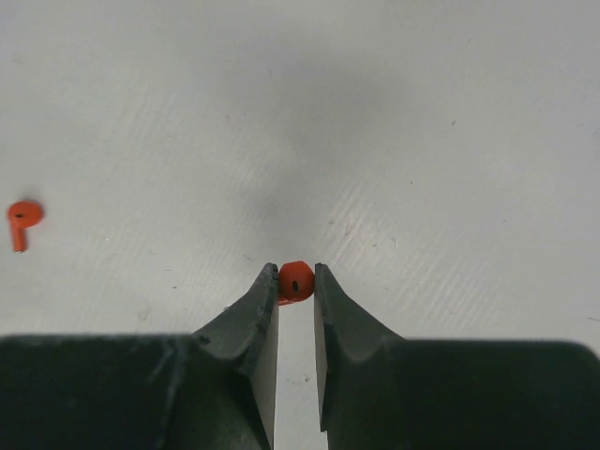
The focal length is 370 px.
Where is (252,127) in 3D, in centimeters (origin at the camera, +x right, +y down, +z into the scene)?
(-2.9, -5.9, 21.4)

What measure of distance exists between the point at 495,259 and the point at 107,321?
0.254 metres

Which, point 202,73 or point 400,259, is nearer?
point 202,73

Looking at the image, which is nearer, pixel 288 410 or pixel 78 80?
pixel 78 80

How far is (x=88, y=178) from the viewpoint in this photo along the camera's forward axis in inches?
8.50

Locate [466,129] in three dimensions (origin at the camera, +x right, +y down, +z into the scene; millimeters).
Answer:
(100, -59, 219)

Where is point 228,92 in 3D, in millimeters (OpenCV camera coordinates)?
(-42, -78, 210)

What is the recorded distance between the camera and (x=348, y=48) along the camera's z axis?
0.682 feet

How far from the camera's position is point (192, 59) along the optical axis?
20.6 cm

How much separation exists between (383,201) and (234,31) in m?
0.131

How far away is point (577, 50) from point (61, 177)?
31.5 centimetres

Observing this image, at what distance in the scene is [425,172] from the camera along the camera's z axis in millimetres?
223

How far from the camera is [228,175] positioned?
0.219 metres

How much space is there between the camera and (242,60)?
0.679ft

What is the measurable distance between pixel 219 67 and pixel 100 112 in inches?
2.91

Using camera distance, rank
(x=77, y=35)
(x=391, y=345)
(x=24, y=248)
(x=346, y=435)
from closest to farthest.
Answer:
(x=391, y=345) < (x=346, y=435) < (x=77, y=35) < (x=24, y=248)

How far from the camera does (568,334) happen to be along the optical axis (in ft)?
0.814

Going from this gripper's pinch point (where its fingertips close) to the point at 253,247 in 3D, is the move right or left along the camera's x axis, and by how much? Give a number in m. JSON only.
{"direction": "left", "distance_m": 0.028}

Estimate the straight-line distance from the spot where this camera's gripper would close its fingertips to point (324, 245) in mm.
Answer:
82

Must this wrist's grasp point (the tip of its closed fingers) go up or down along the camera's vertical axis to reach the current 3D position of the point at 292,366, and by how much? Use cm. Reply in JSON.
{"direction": "down", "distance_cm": 7.5}

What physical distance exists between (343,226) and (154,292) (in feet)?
0.416

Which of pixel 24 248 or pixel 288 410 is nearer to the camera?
pixel 24 248

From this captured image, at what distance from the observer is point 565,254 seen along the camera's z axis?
0.237 metres

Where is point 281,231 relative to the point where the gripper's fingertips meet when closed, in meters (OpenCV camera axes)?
(-0.011, -0.015, 0.077)

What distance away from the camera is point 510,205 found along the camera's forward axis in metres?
0.229

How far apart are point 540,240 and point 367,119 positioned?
0.138 m

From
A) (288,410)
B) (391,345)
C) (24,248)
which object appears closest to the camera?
(391,345)
